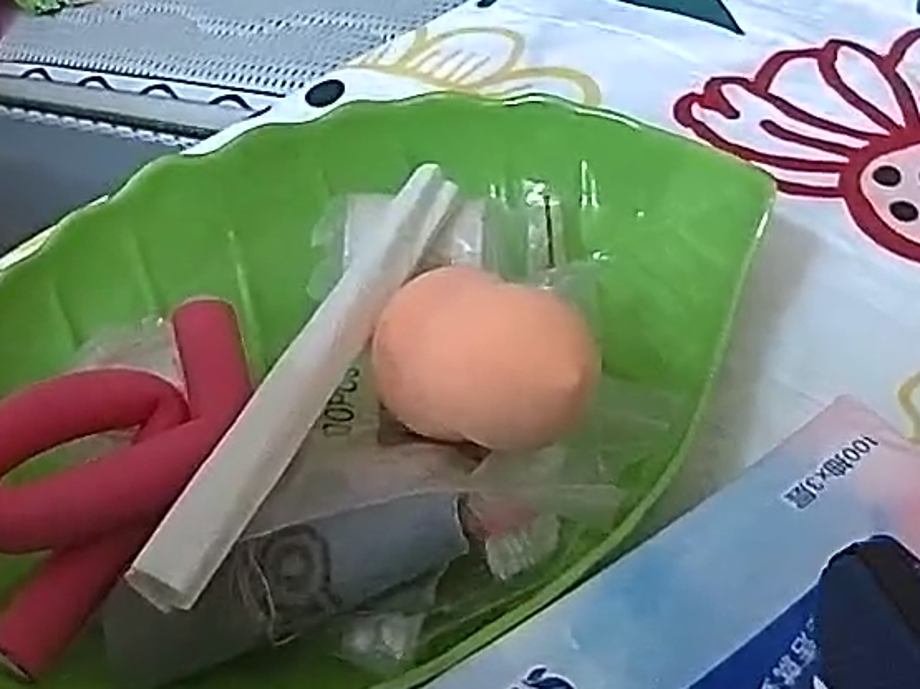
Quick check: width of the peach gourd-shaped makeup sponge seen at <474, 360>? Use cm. 3 centimetres
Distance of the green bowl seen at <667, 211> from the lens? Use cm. 27 centimetres
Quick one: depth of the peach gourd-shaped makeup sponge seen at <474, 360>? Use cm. 20 centimetres
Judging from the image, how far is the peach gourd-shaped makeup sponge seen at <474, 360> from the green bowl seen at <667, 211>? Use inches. 4 inches
